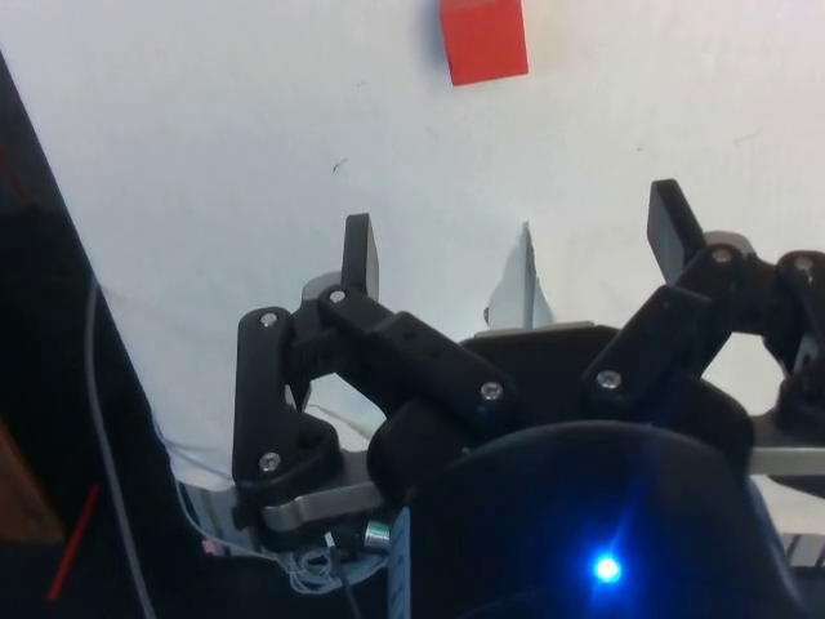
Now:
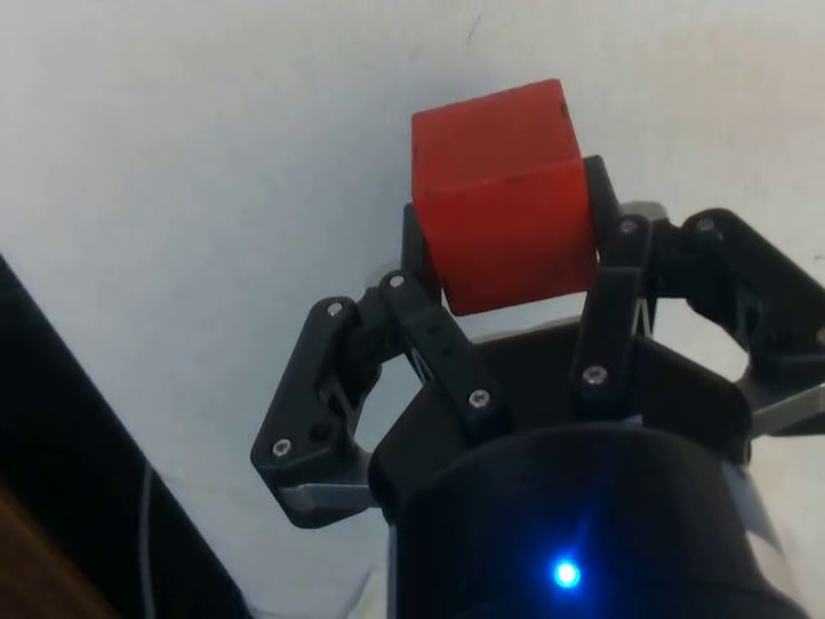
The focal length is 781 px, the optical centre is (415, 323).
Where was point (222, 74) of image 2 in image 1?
out of view
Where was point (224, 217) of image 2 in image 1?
[211, 65]
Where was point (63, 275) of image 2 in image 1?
[62, 101]
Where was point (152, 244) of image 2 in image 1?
[146, 82]
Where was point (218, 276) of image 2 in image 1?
[196, 117]
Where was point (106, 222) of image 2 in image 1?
[110, 58]
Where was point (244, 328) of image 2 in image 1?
[209, 166]
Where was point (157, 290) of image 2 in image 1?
[141, 124]
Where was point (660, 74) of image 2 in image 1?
out of view
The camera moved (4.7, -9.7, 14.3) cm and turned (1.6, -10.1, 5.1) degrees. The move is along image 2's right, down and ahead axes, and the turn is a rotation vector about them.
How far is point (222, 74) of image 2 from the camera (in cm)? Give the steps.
In image 1: out of view, so can't triangulate
Depth by eye ~ 37.8 cm
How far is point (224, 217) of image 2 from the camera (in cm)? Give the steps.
In image 1: (211, 65)
Lens distortion: small
With the camera's turn undone = (211, 65) rotated by (-1.6, 10.1, -5.1) degrees = (334, 109)
Parallax in x = 334 - 224 = 110 px
Pixels from centre = 334 - 415 = -81 px
Depth = (focal length * move right - pixels from centre * move ahead) / parallax = (781 * 4.7 - (-81) * 14.3) / 110 = (3670.7 - (-1158.3)) / 110 = 4829 / 110 = 43.9 cm
